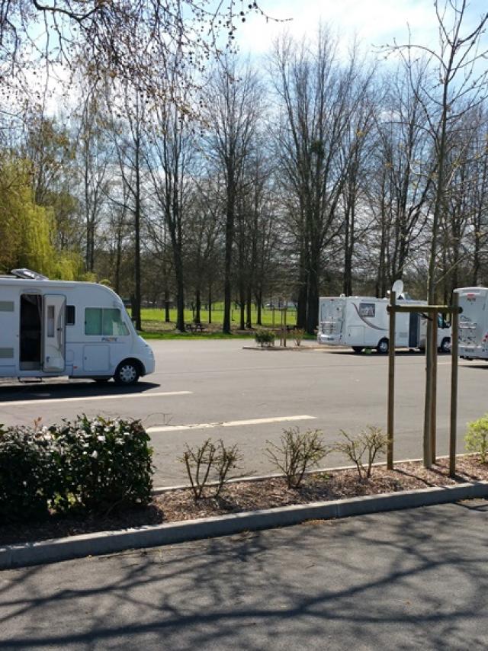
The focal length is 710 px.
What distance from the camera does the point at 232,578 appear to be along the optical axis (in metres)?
4.82

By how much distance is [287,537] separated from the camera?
5777 millimetres

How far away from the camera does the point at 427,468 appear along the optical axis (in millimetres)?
7973

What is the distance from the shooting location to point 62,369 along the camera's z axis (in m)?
16.4

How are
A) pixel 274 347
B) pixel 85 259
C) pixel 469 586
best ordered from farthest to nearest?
pixel 85 259 > pixel 274 347 > pixel 469 586

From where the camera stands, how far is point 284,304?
48875 millimetres

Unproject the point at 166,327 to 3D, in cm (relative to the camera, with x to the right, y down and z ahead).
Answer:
(-617, 15, 5684)

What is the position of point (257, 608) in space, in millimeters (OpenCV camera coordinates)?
(81, 1725, 4344)

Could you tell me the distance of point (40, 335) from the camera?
16359mm

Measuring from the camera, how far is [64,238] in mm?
47656

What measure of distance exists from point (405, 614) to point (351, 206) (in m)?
47.2

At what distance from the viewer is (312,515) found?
20.7 feet

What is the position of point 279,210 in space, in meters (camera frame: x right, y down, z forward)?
(2.54, -8.23, 51.16)

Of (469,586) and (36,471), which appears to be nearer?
(469,586)

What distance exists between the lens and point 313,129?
50.6 m

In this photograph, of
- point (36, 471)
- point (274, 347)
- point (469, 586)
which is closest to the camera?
point (469, 586)

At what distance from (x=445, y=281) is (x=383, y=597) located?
40.8m

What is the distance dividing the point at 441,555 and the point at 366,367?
18741 mm

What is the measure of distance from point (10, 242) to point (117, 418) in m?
8.16

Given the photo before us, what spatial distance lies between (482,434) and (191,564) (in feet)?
14.6

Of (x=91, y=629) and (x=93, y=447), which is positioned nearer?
(x=91, y=629)

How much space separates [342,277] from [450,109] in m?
44.9

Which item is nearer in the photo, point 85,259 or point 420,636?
point 420,636
